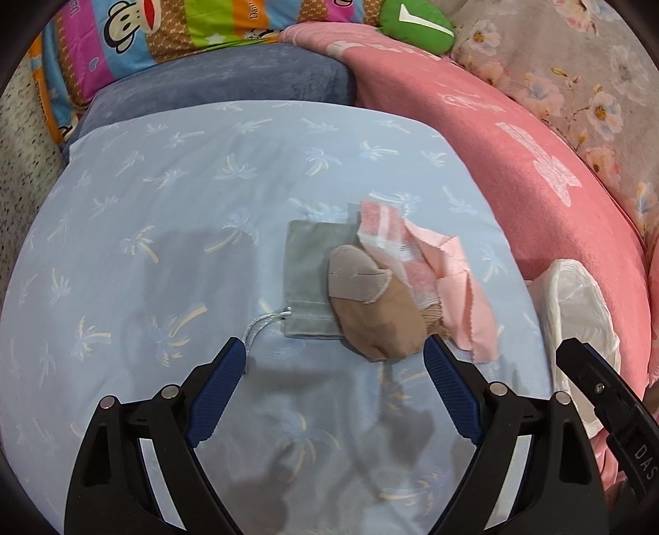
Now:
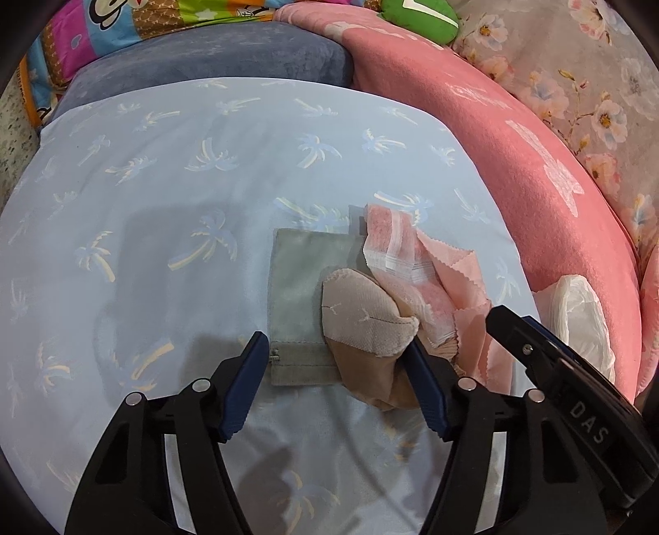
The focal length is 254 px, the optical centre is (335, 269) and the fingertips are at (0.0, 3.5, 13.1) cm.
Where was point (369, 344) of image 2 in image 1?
[359, 295]
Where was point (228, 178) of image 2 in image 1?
[249, 184]
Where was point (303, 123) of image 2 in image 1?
[309, 139]
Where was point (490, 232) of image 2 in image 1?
[477, 222]
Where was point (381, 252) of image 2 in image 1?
[372, 235]
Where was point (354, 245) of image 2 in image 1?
[351, 230]
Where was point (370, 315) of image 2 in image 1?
[357, 272]
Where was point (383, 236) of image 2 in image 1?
[373, 222]
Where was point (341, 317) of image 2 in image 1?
[339, 278]
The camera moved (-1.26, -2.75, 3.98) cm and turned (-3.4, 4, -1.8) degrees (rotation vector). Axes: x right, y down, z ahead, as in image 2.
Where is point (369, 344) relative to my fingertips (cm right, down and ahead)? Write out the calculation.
Same point in image 1: (359, 295)
Lens distortion: small
Without the rotation = (359, 295) rotated by (3.4, -4, 1.8) degrees = (341, 280)
Shift in y = 280 - 344 = -64 px
Pixels from centre = 280 - 269 = 11 px
Depth = (focal length * move down - pixels from centre * move ahead) / shift = (254 * (-2.75) - 11 * 3.98) / (-64) = (-698.5 - 43.78) / (-64) = -742.28 / (-64) = 11.6 cm
Right of the camera ~ 1.6 cm
Down from the camera ~ 3.6 cm
From the fingertips = (right, down, depth) - fingertips = (1.6, 3.6, 11.6) - (0.0, 3.5, 13.1) = (1.6, 0.1, -1.5) cm
Is that point where the fingertips would close? yes
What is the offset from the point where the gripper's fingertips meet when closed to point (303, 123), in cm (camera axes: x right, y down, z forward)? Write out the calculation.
Same point in image 1: (309, 139)
Lens distortion: too large to triangulate
Depth by eye ~ 22.3 cm
Right of the camera ~ -3.2 cm
Down from the camera ~ -14.6 cm
From the fingertips = (right, down, depth) - fingertips = (-3.2, -14.6, 22.3) - (0.0, 3.5, 13.1) = (-3.2, -18.1, 9.2) cm
Is that point where the fingertips would close? no
